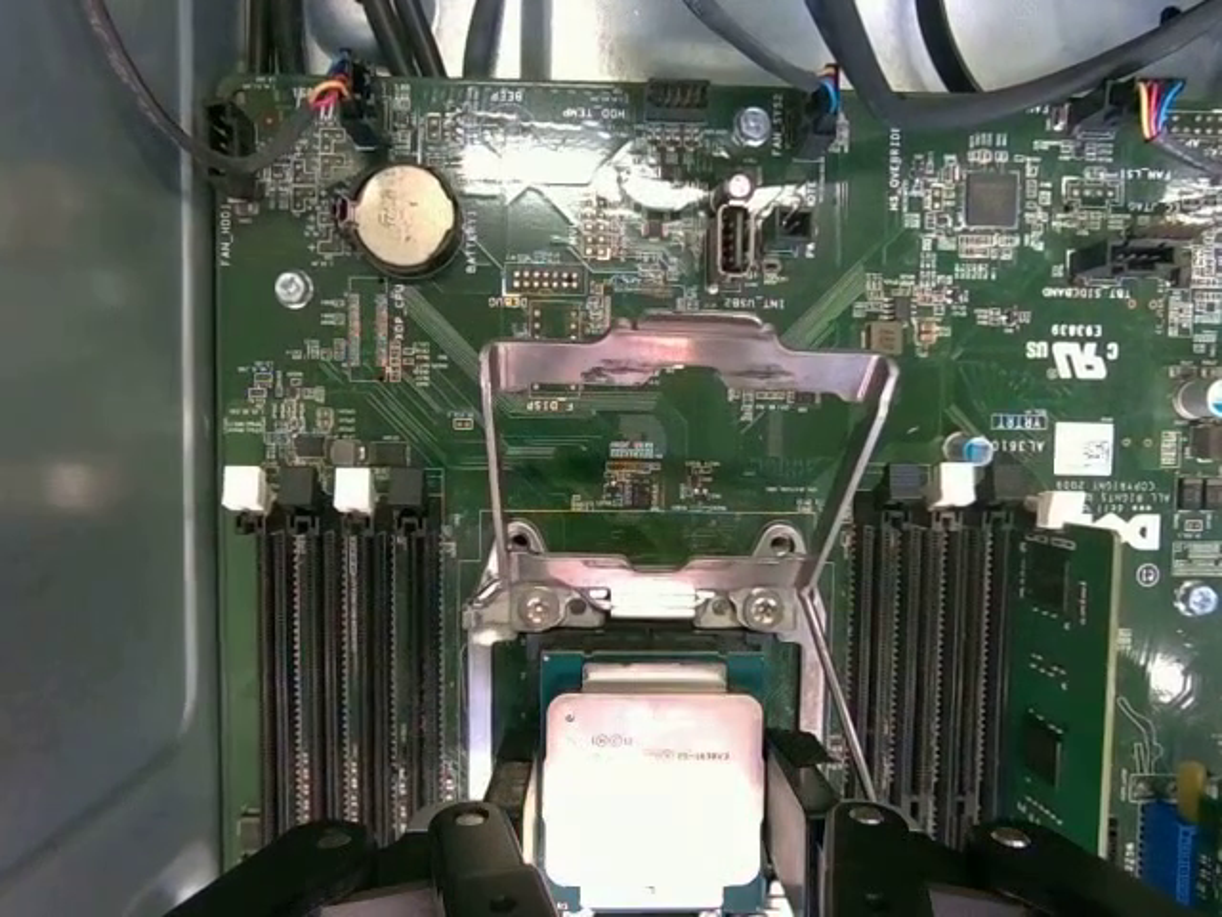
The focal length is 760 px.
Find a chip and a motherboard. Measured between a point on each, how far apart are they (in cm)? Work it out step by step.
Chip: pixel (990, 190), depth: about 16.1 cm
Motherboard: pixel (1016, 600), depth: about 15.8 cm
Difference across the image: about 8.8 cm
Depth difference = 16.1 - 15.8 = 0.3 cm
Total distance = sqrt(difference across the image^2 + depth difference^2) = sqrt(8.8^2 + 0.3^2) = 8.8 cm
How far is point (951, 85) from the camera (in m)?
0.166
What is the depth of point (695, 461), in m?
0.162
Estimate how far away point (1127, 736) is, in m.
0.168
